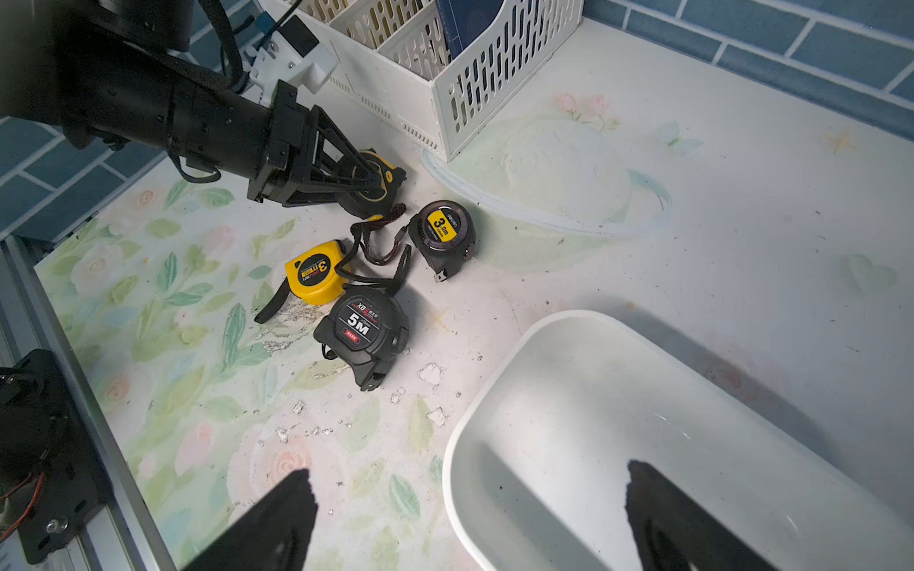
<question>aligned with the white storage box at pixel <436, 96> within 0.05 m?</question>
<answer>No.</answer>
<question>aligned with the black tape measure at pixel <442, 232> within 0.04 m?</question>
<answer>Yes.</answer>
<question>distance from camera to the white storage box at pixel <436, 96> in meters? No need to be exact. Number only.</question>
<answer>0.31</answer>
